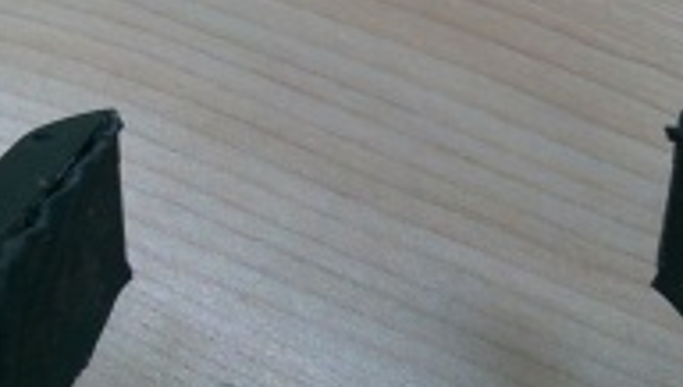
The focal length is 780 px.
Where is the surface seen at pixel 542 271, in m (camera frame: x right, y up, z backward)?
(0.035, -0.013, -0.138)

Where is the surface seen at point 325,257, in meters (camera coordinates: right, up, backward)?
(-0.003, -0.011, -0.136)

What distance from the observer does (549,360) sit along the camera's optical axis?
0.431 ft

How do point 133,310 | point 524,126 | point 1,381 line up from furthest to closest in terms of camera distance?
point 524,126
point 133,310
point 1,381

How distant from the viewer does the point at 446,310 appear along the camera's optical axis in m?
0.134

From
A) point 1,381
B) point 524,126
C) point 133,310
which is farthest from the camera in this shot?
point 524,126

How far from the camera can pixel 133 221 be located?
136 mm

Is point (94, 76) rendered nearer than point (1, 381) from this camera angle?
No

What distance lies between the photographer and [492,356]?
131mm

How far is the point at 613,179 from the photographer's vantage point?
5.79 inches

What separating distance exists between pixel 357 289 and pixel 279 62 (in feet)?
0.161

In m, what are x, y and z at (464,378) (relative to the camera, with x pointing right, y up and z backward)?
(0.020, -0.029, -0.129)

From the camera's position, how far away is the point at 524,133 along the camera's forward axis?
0.492ft

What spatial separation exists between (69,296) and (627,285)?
3.83 inches

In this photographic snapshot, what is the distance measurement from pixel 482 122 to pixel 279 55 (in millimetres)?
42

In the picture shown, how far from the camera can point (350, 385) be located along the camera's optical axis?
12.7 centimetres

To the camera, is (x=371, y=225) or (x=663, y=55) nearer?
(x=371, y=225)

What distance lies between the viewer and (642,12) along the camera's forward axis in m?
0.166

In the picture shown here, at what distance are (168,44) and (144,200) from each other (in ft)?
0.114

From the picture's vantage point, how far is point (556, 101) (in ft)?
0.505

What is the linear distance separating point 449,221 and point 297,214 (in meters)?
0.027
